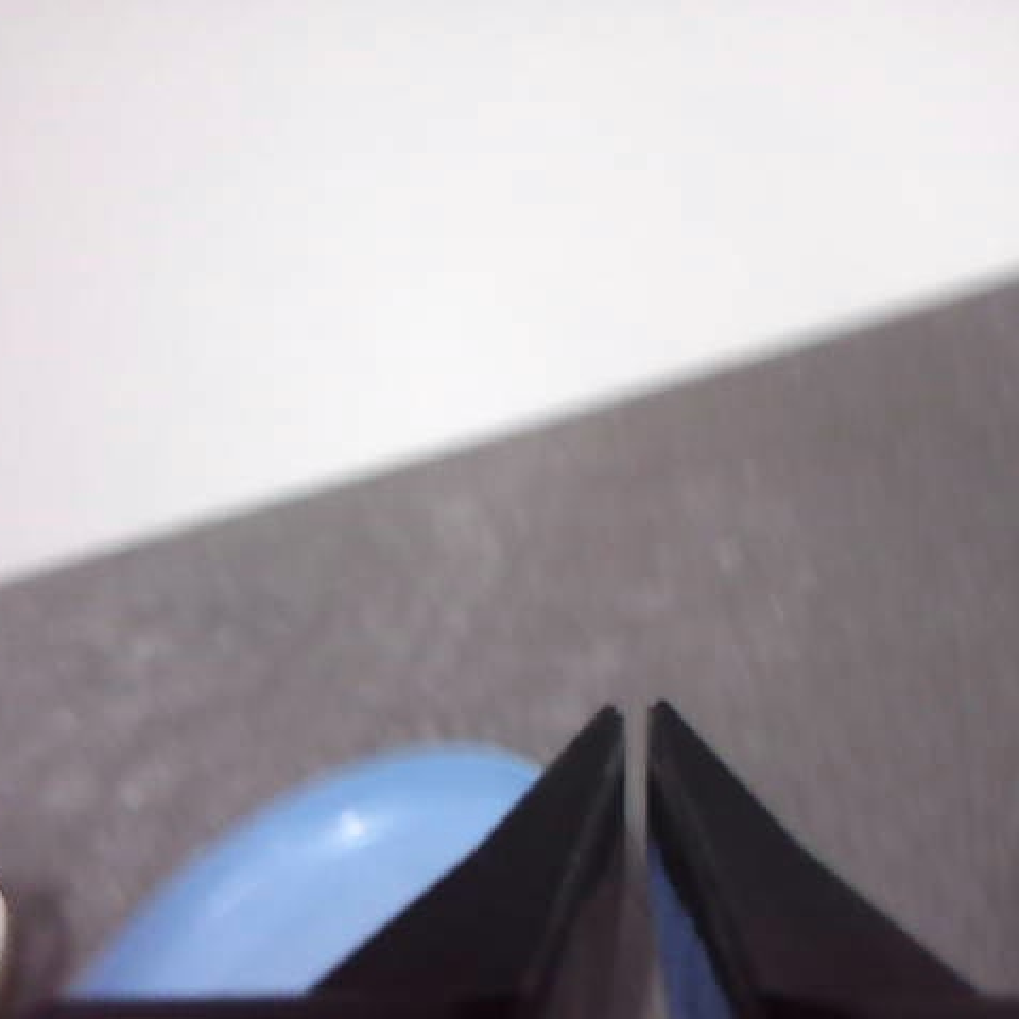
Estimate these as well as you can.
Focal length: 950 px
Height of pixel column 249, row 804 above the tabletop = 0.0 cm
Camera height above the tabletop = 25.3 cm
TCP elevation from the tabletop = 17.4 cm
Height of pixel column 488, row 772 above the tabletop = 2.0 cm
